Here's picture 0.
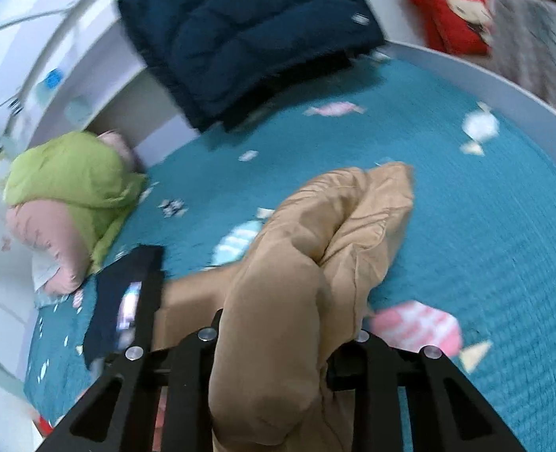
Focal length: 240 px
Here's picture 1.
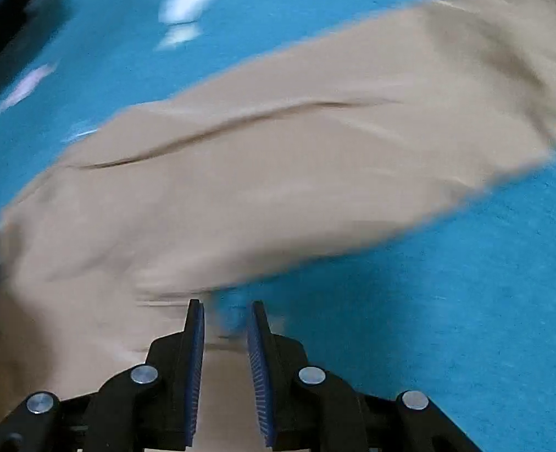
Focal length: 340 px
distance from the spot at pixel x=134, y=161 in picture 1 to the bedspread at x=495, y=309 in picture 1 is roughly 28.9 centimeters
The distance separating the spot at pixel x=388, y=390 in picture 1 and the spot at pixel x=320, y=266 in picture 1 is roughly 9.2 centimeters.
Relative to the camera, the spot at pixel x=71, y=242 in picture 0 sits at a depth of 59.9 centimeters.
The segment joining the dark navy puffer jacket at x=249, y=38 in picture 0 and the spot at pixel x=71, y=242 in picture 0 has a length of 81.8 centimeters.
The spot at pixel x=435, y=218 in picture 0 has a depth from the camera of 27.0 centimeters.
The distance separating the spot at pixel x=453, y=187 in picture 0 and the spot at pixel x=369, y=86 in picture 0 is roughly 44.5 centimeters.
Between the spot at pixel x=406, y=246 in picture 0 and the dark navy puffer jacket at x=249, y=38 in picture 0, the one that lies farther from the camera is the dark navy puffer jacket at x=249, y=38 in picture 0.
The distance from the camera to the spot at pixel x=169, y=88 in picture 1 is 31.9 centimeters.
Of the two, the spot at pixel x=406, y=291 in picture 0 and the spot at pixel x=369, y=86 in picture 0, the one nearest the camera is the spot at pixel x=406, y=291 in picture 0.
